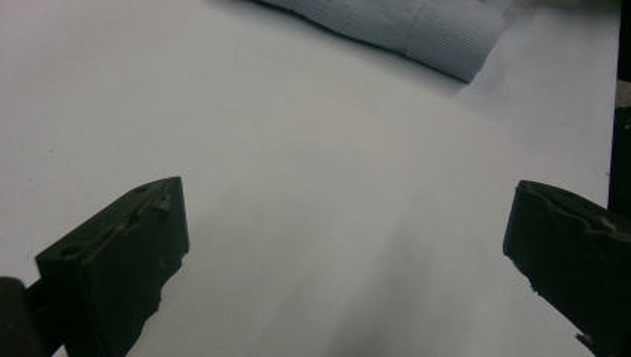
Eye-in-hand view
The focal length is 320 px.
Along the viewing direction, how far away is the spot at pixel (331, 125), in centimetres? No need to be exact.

21 centimetres

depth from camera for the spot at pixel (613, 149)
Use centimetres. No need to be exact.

21 centimetres

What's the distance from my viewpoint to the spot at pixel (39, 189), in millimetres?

167 millimetres

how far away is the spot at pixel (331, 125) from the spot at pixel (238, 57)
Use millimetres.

97 millimetres

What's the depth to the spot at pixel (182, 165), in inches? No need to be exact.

7 inches

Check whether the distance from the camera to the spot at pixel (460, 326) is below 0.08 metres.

no

